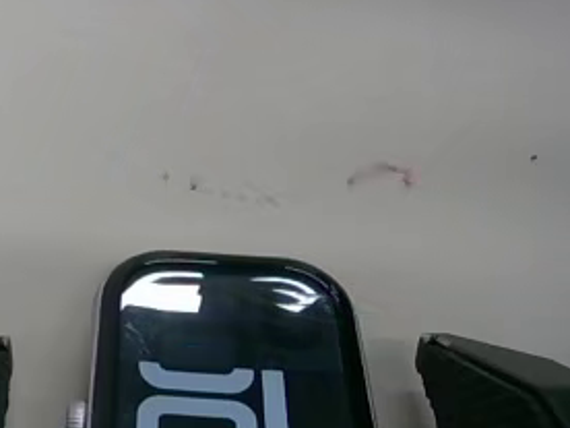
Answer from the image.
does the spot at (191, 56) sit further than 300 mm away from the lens No.
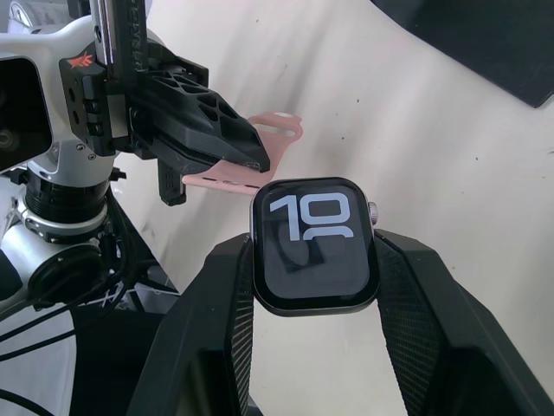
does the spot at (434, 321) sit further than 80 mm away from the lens No.
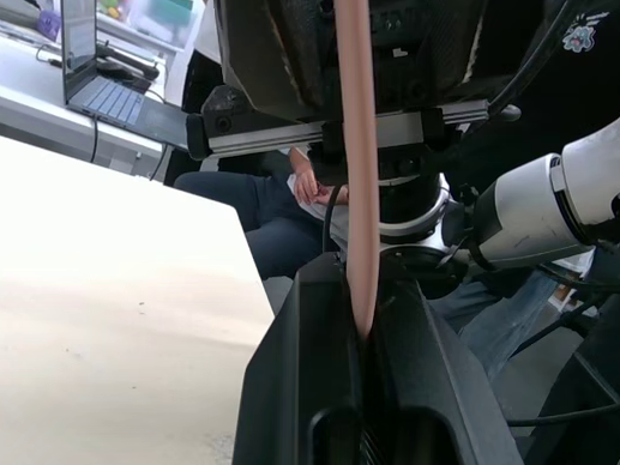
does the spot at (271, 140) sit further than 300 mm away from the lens No.
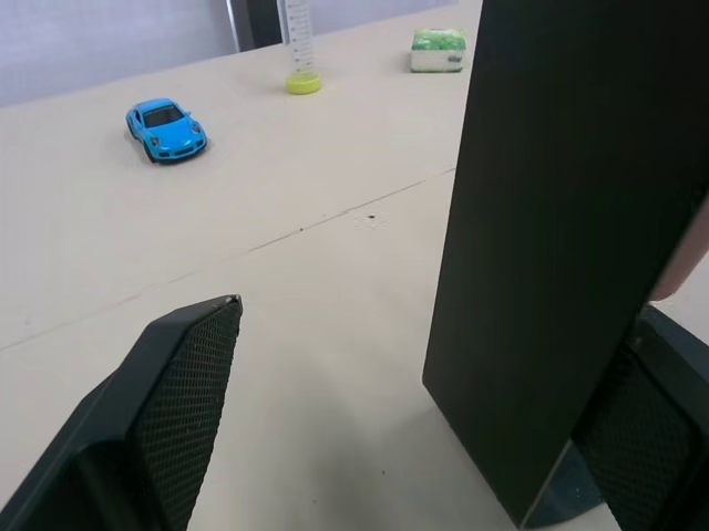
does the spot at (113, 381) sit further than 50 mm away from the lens Yes.
